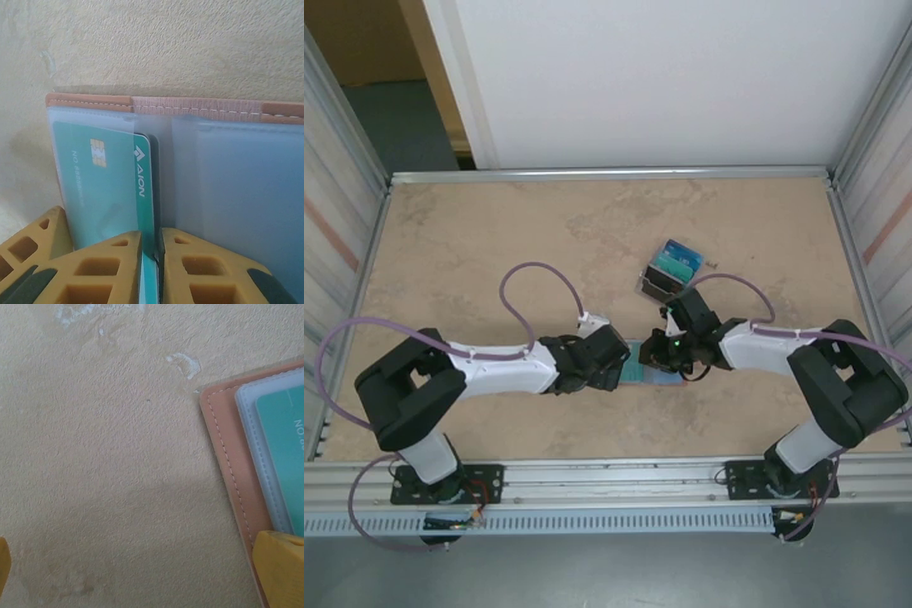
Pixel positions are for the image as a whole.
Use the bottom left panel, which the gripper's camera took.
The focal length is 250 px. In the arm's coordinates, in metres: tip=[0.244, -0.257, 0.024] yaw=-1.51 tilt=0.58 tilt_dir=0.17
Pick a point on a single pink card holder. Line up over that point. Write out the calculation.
Single pink card holder: at (229, 449)
Where the gripper would land: (130, 539)
Error right in the image ~ 0.040 m
Error up in the image ~ 0.038 m
Image right, in the arm's axes = (cos(yaw), sin(yaw)) = (cos(-1.51), sin(-1.51)) = (0.061, -0.998)
Image up, in the arm's axes = (-sin(yaw), cos(yaw)) = (0.998, 0.061)
Move = error right * image right + error up * image up = 0.040 * (0.061, -0.998) + 0.038 * (0.998, 0.061) = (0.040, -0.038) m
New position = tip + move = (0.244, -0.257) + (0.040, -0.038) = (0.284, -0.295) m
Distance to move = sqrt(0.040**2 + (-0.038)**2) = 0.055 m
Lined up before the move (within 0.02 m)? 0.055 >= 0.02, so no
